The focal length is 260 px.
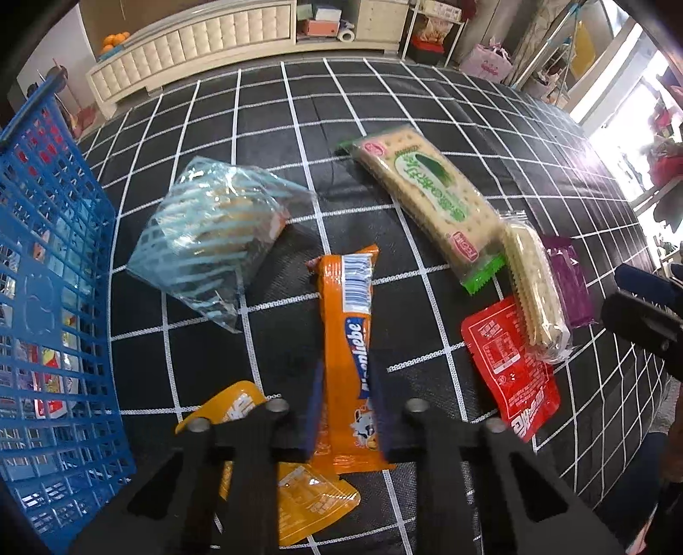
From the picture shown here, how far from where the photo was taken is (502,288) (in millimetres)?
149

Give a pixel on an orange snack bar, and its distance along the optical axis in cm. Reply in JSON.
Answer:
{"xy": [348, 299], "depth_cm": 11.4}

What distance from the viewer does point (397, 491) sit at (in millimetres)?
105

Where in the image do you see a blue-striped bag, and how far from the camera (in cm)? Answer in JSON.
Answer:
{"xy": [213, 238], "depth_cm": 10.7}

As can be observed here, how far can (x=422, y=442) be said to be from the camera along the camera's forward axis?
6.1cm

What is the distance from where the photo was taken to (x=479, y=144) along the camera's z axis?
0.196 metres

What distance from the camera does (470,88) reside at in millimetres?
242

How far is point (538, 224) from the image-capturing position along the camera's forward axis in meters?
0.173

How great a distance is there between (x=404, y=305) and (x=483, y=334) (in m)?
0.052

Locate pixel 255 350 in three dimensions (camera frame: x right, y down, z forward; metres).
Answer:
(-0.045, 0.033, 0.123)

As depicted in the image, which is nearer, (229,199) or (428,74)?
(229,199)

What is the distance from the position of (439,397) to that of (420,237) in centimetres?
9.4

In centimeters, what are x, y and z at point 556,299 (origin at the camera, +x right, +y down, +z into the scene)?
(14.0, 0.9, 13.2)

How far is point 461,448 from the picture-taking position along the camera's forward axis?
0.061 m

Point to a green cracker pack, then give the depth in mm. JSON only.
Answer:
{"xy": [427, 192], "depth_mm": 148}

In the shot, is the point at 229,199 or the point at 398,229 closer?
the point at 229,199

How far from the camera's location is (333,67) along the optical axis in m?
0.219

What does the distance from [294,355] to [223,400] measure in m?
0.043

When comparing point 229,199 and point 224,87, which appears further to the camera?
point 224,87

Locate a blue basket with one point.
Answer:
[56, 238]

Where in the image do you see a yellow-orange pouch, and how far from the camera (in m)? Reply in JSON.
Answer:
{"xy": [307, 500], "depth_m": 0.097}
